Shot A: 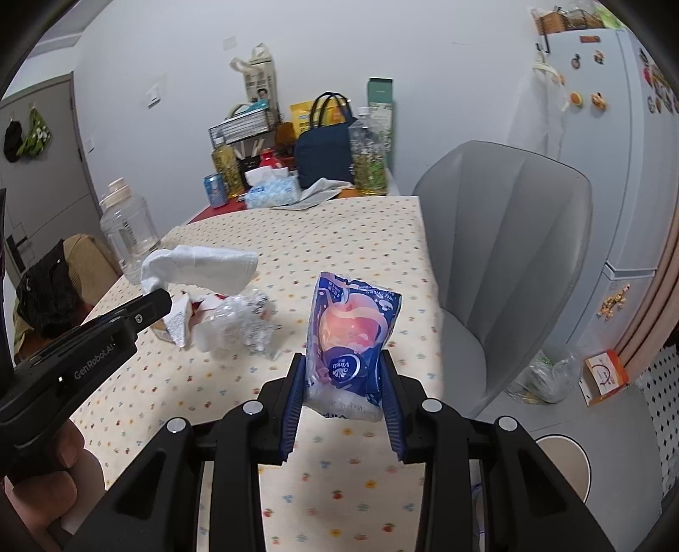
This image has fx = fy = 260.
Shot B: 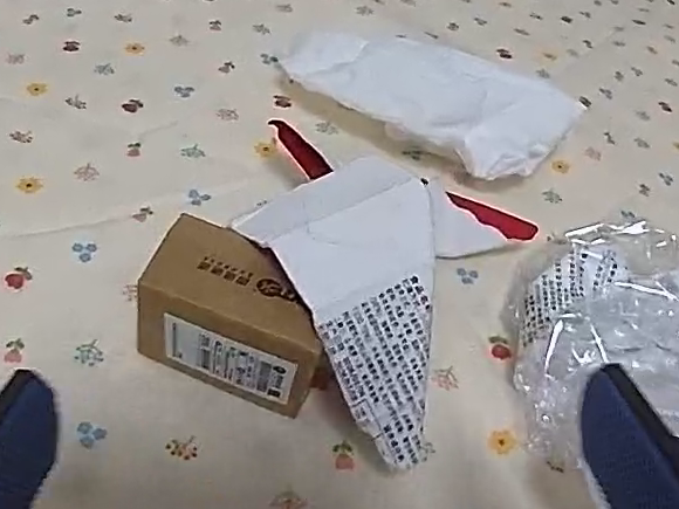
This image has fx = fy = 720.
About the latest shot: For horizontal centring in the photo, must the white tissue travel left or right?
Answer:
left
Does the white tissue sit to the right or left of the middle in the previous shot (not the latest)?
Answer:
left
